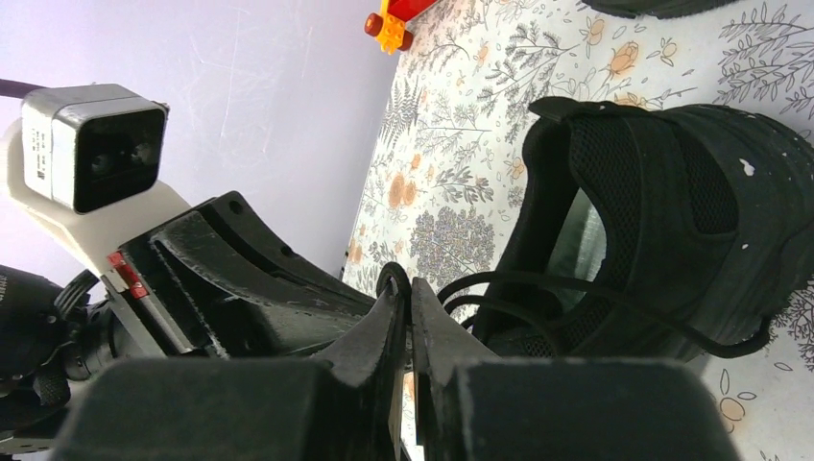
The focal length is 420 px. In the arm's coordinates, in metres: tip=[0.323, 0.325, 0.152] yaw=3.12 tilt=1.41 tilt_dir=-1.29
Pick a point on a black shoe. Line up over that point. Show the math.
Black shoe: pixel (693, 173)
Spot straight below the gripper: (518, 299)
Gap right in the picture ≈ 0.065 m
Gap up in the picture ≈ 0.033 m
Picture right, in the arm's axes = (cos(yaw), sin(yaw)) = (cos(3.12), sin(3.12)) = (-1.000, 0.022)
Picture up, in the arm's axes = (-sin(yaw), cos(yaw)) = (-0.022, -1.000)
Move = gap right · picture right + gap up · picture up = 0.065 · (-1.000, 0.022) + 0.033 · (-0.022, -1.000) = (-0.066, -0.032) m
New position = tip + move = (0.323, 0.325) + (-0.066, -0.032) = (0.257, 0.293) m
Distance to move = √((-0.066)² + (-0.032)²) = 0.073 m
Lined up before moving (within 0.02 m)? 0.073 ≥ 0.02, so no
